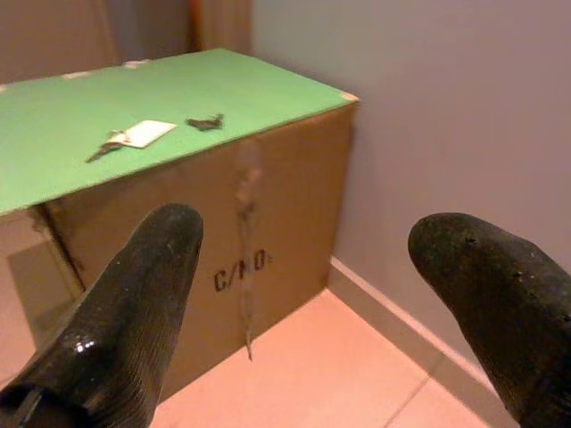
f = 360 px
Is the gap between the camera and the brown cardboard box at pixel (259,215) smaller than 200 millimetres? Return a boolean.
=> false
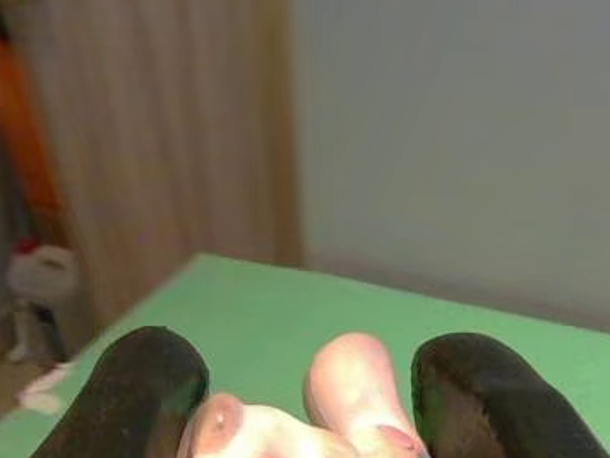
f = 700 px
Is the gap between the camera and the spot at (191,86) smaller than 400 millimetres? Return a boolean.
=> false
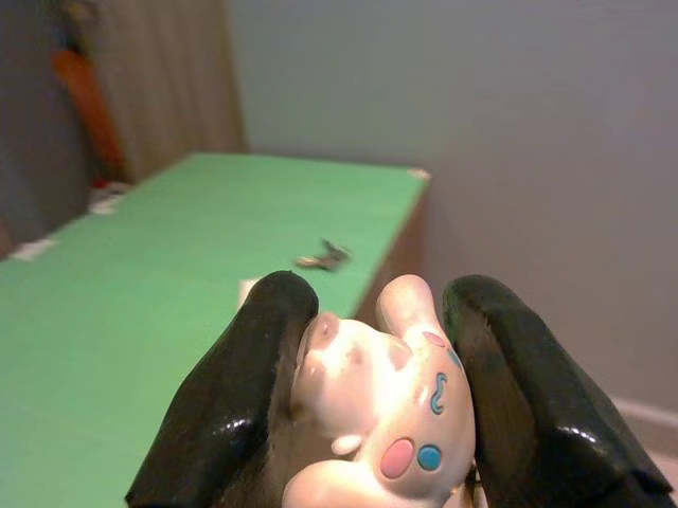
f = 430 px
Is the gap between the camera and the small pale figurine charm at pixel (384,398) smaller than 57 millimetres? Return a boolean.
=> false
